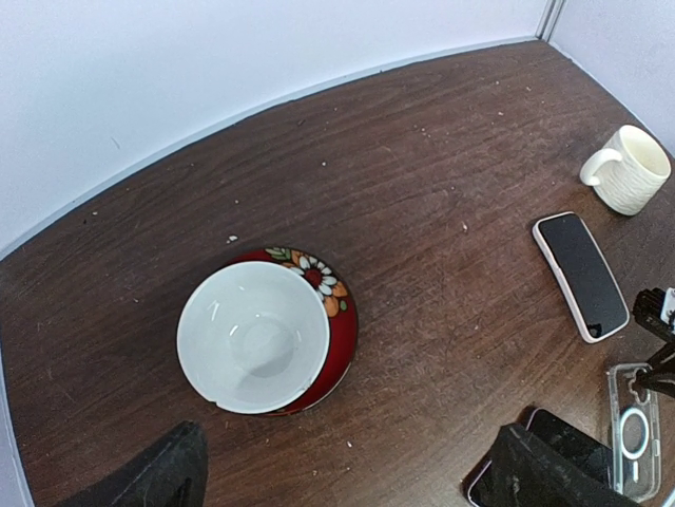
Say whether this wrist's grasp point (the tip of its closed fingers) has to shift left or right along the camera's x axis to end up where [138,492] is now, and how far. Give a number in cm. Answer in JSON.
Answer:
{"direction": "left", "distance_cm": 4.6}

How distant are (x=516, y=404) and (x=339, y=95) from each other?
449 millimetres

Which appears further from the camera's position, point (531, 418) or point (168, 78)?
point (168, 78)

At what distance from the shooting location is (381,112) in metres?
0.455

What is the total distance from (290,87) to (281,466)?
1.573ft

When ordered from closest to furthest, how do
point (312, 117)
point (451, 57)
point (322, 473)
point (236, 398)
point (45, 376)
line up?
point (236, 398) → point (322, 473) → point (45, 376) → point (312, 117) → point (451, 57)

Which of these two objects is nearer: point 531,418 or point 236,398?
point 236,398

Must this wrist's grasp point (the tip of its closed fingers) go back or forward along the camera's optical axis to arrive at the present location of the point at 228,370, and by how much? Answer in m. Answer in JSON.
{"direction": "forward", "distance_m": 0.181}

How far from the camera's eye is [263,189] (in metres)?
0.395

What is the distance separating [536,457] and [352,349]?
231 mm

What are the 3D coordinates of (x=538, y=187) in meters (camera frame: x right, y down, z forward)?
(0.244, -0.097, 0.402)

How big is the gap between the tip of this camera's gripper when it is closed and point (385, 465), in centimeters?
21.6

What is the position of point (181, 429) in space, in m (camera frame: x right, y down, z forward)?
(-0.045, 0.045, 0.083)

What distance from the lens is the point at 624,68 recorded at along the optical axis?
1.653ft

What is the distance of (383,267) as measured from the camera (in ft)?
1.156

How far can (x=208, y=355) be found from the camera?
26.3 cm

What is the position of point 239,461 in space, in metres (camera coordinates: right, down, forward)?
(-0.094, 0.173, 0.270)

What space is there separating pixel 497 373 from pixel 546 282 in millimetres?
119

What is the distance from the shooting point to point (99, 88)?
320 millimetres

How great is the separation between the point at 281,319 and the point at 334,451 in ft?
0.407

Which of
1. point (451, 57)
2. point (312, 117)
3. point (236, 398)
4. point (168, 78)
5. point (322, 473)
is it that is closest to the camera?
point (236, 398)

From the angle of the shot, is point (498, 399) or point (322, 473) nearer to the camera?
point (322, 473)

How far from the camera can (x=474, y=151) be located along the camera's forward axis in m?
0.426

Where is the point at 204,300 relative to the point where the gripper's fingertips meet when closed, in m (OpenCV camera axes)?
(-0.115, -0.024, 0.173)

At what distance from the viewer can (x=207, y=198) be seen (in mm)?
392

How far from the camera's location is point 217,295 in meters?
0.273

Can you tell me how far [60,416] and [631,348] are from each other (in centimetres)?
64.0
